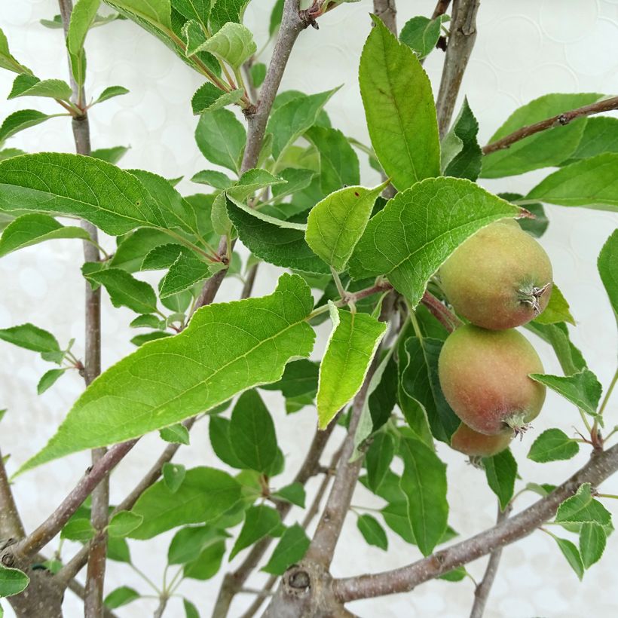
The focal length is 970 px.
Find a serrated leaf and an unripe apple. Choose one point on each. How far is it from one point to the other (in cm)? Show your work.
Serrated leaf: at (189, 369), depth: about 27.1 cm
Unripe apple: at (497, 276), depth: about 32.4 cm
Gap in the image plane: about 10.1 cm
Depth gap = 32.4 - 27.1 = 5.3 cm
Distance = sqrt(gap in the image plane^2 + depth gap^2) = sqrt(10.1^2 + 5.3^2) = 11.4 cm
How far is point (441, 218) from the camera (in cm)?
27.7
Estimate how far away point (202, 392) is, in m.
0.270
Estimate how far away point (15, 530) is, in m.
0.389
